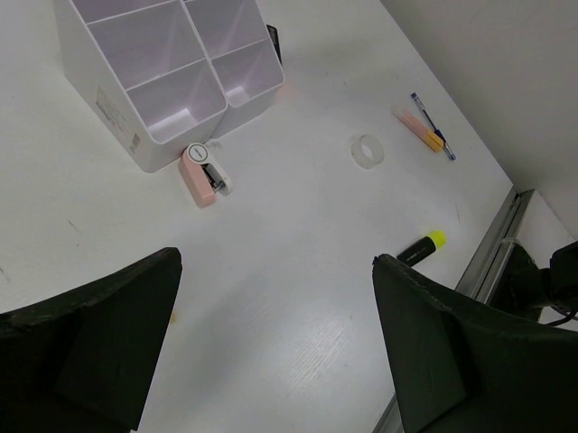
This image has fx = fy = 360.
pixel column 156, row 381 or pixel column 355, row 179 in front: pixel column 156, row 381
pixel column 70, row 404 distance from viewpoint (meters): 0.078
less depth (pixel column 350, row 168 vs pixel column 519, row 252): pixel column 350, row 168
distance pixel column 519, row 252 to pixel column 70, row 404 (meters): 0.765
